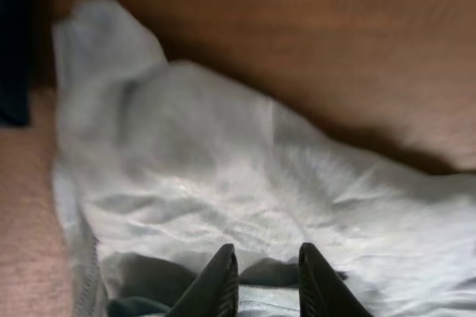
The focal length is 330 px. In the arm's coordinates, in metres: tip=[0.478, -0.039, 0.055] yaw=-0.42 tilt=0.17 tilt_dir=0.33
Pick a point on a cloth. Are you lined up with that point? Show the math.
Cloth: at (197, 169)
Where the gripper would land: (257, 201)
Gap right in the picture ≈ -0.022 m
Gap up in the picture ≈ 0.017 m
Picture right, in the arm's axes = (cos(yaw), sin(yaw)) = (cos(-0.42), sin(-0.42)) = (0.913, -0.408)
Picture up, in the arm's axes = (-sin(yaw), cos(yaw)) = (0.408, 0.913)
Move = gap right × picture right + gap up × picture up = -0.022 × (0.913, -0.408) + 0.017 × (0.408, 0.913) = (-0.013, 0.024) m
New position = tip + move = (0.478, -0.039) + (-0.013, 0.024) = (0.465, -0.015) m
Distance to move = √((-0.013)² + 0.024²) = 0.027 m
Lined up (within 0.02 m)? 0.027 ≥ 0.02, so no
